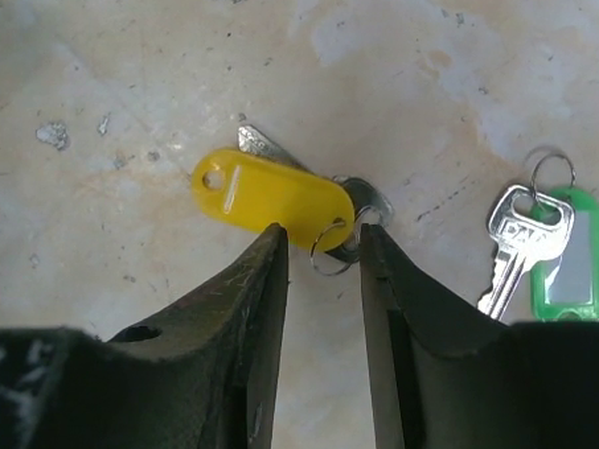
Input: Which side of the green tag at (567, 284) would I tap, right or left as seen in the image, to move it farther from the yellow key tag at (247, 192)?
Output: left
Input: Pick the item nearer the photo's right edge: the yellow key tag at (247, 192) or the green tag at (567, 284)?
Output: the green tag
